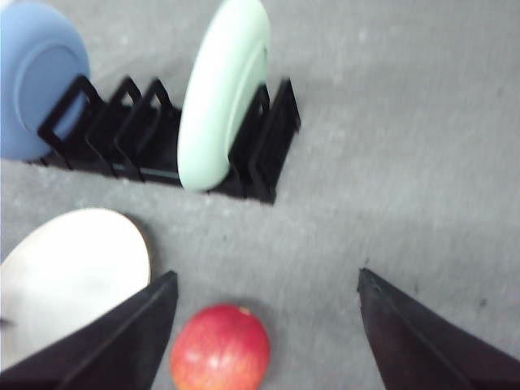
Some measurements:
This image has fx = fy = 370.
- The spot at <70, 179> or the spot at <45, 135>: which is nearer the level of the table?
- the spot at <70, 179>
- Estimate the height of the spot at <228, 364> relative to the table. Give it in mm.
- ~68 mm
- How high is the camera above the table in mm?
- ~350 mm
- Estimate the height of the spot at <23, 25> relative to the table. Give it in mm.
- ~179 mm
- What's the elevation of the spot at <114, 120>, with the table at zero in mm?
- ~53 mm
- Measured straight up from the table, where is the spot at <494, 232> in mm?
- ~0 mm
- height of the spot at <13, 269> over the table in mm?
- ~21 mm
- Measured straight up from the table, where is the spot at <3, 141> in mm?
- ~100 mm
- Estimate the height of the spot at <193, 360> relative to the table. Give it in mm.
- ~73 mm
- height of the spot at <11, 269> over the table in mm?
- ~22 mm
